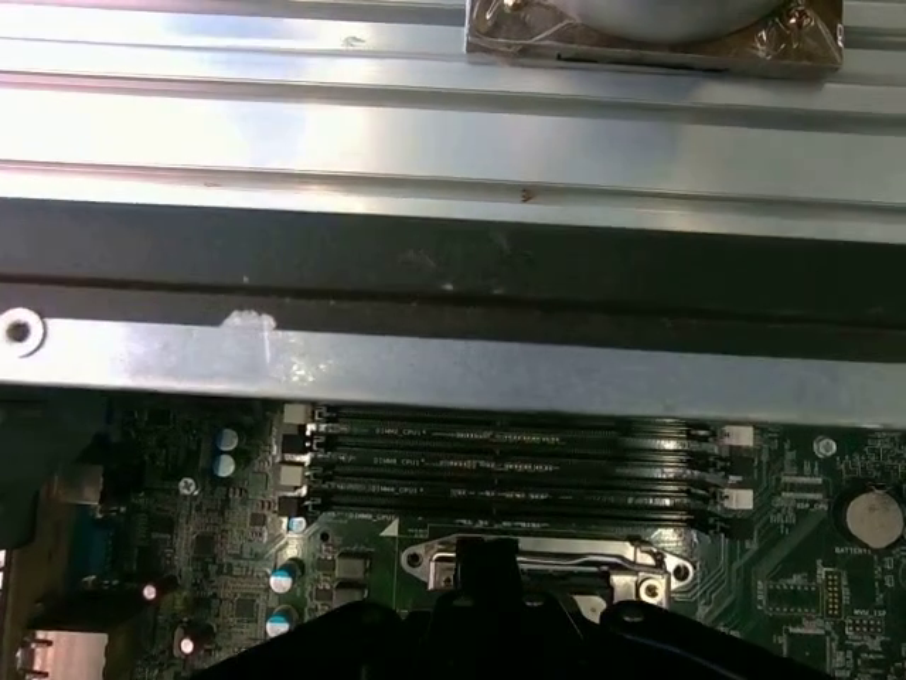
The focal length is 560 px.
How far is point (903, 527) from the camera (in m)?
0.198
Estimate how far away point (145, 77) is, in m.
0.239
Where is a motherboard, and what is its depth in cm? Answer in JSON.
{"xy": [249, 517], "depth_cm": 19.9}
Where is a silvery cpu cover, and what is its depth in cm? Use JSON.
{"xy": [790, 38], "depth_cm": 23.4}
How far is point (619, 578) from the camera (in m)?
0.190
